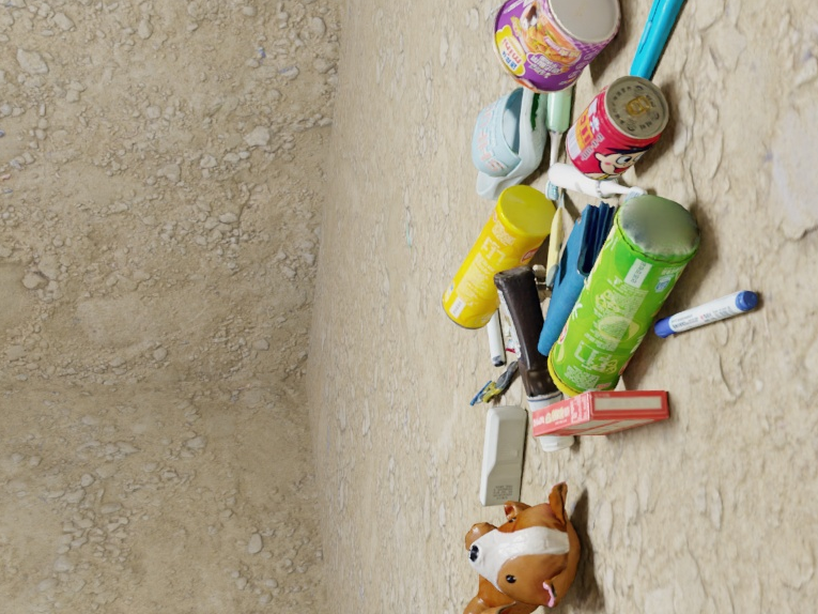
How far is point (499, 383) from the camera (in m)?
1.264
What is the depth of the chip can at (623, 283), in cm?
85.3
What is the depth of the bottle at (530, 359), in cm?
103.6
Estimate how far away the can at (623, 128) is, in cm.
87.5
